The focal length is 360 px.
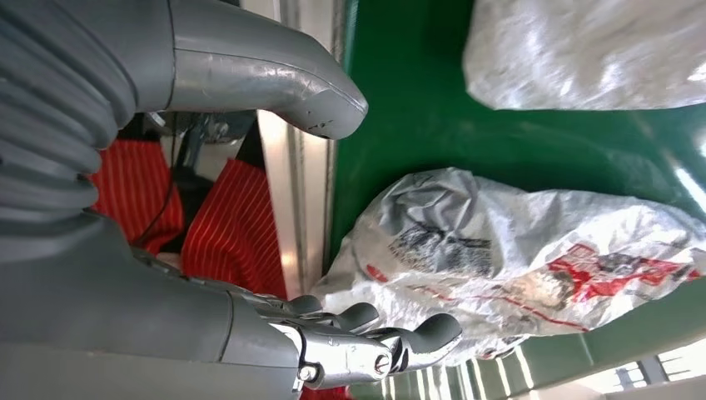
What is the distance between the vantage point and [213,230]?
2.050ft

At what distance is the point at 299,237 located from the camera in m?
0.315

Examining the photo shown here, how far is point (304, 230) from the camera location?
306mm

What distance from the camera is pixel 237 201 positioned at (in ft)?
2.116

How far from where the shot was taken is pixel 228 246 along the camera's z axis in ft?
2.057

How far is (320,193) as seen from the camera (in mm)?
268

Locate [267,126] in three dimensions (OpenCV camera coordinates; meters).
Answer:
(-0.052, -0.048, 0.218)

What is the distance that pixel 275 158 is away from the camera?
23.8 centimetres

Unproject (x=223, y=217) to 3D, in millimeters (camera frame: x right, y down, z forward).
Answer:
(-228, 23, 633)

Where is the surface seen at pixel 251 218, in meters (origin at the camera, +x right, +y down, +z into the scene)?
(-0.181, 0.025, 0.643)

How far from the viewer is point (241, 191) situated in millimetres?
650

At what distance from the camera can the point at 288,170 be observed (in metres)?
0.248
